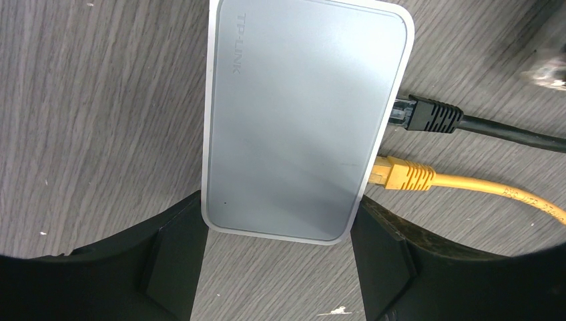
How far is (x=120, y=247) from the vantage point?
0.248 feet

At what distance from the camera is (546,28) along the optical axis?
118 millimetres

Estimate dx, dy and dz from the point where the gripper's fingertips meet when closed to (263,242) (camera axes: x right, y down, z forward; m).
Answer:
(-0.008, 0.029, 0.018)

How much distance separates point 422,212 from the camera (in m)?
0.161

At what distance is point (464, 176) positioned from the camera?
0.493 ft

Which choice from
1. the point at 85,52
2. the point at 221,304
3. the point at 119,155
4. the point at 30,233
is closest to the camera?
the point at 85,52

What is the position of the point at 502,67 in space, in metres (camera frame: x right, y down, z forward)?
(0.096, -0.041, 0.125)

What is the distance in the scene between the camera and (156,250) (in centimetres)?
8.5

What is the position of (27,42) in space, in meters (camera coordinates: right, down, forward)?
(-0.104, -0.048, 0.116)

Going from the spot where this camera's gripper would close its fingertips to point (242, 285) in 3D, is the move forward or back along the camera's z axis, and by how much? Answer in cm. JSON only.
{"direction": "forward", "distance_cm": 3.5}

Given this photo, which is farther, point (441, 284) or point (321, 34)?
point (321, 34)

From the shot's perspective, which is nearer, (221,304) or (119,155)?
(119,155)

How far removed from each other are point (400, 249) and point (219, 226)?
8.1 centimetres

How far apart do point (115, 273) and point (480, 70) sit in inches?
6.02

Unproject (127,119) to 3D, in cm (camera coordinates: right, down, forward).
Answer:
(-7.2, -1.9, 13.2)

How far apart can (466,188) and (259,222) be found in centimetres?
10.3

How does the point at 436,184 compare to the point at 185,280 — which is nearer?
the point at 185,280

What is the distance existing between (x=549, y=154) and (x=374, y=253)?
0.116m

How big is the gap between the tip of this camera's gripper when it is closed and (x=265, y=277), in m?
0.064

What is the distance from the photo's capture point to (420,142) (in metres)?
0.140

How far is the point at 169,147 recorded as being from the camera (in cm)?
13.9

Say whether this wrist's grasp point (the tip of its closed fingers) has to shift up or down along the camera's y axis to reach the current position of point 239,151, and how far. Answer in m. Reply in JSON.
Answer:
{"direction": "up", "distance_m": 0.022}

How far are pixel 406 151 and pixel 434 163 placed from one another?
0.057 feet

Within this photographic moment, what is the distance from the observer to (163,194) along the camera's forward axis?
15.1 centimetres

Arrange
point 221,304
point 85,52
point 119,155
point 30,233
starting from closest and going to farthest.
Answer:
point 85,52 → point 119,155 → point 30,233 → point 221,304

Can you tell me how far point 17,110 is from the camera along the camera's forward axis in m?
0.129

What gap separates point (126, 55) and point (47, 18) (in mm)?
31
